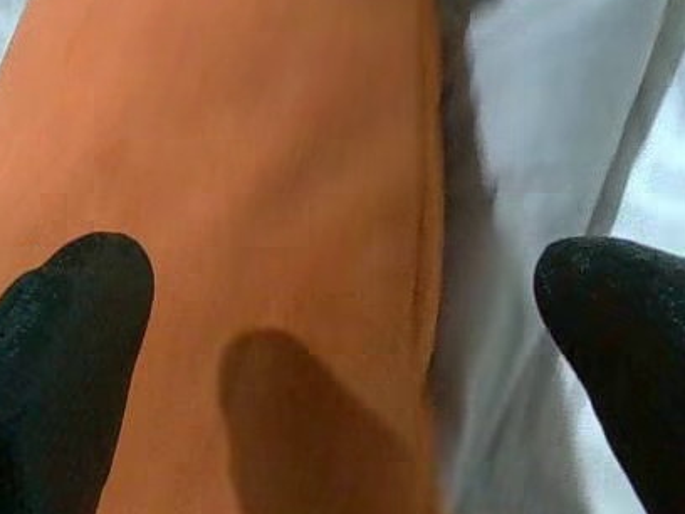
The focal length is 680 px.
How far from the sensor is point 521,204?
0.199 metres

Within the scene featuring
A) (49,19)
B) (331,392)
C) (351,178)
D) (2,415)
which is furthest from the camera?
(49,19)

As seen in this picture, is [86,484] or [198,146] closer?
[86,484]

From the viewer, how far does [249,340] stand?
0.435ft

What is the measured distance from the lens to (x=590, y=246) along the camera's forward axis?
99 mm

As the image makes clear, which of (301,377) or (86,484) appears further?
(301,377)

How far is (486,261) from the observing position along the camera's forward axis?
0.645 ft

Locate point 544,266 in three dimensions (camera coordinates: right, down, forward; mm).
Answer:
(31, 1, 106)

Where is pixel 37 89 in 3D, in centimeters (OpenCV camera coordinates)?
(-8.1, -4.4, 17.2)

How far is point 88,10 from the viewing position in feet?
0.592

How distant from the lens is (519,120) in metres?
0.204

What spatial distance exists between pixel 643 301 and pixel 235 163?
9.3 centimetres

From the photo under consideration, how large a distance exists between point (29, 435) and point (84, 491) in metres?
0.016

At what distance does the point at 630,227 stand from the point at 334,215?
0.103 m

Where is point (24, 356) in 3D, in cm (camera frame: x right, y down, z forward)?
(-3.2, 1.0, 6.8)

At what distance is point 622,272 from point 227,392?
7.4cm

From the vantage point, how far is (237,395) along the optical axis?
0.420 ft

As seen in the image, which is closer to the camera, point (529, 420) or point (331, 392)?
point (331, 392)

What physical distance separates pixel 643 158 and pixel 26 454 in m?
0.196

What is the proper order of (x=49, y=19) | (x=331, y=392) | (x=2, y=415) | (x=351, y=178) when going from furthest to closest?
(x=49, y=19), (x=351, y=178), (x=331, y=392), (x=2, y=415)

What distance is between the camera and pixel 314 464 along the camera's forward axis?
0.124 meters

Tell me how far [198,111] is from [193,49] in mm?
20

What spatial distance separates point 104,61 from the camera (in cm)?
16.8
